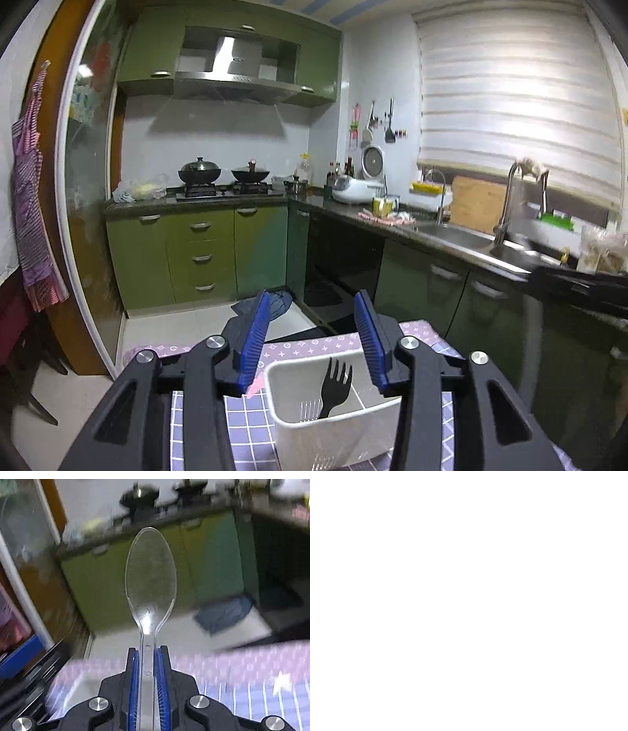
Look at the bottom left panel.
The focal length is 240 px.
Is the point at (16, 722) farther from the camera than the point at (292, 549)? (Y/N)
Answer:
N
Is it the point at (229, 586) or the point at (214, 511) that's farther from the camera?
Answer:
Farther: the point at (229, 586)
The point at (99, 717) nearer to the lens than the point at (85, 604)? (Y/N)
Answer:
Y
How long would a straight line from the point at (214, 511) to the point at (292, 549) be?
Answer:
Looks like 0.74m.
